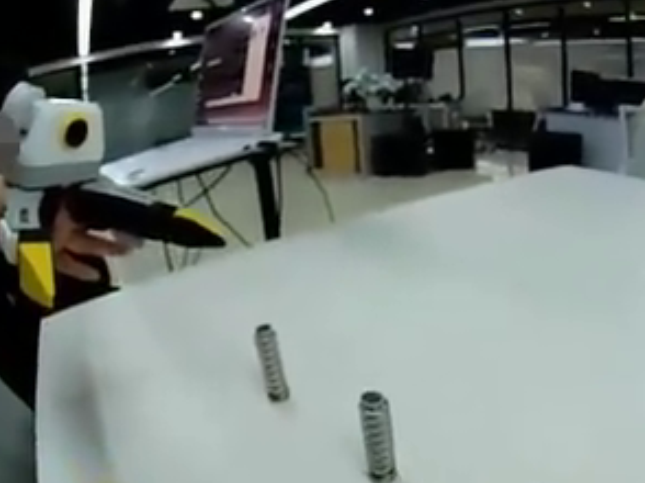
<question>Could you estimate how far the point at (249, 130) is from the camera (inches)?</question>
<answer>29.4 inches, roughly.</answer>
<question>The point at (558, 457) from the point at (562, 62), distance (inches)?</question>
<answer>It's about 218.4 inches.</answer>
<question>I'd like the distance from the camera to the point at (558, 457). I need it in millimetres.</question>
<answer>Depth: 220 millimetres.</answer>
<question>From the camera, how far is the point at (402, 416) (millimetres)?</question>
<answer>286 millimetres.</answer>
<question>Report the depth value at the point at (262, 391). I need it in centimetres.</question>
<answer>33.7 centimetres, roughly.</answer>
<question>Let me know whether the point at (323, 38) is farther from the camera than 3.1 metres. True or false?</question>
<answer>True.</answer>
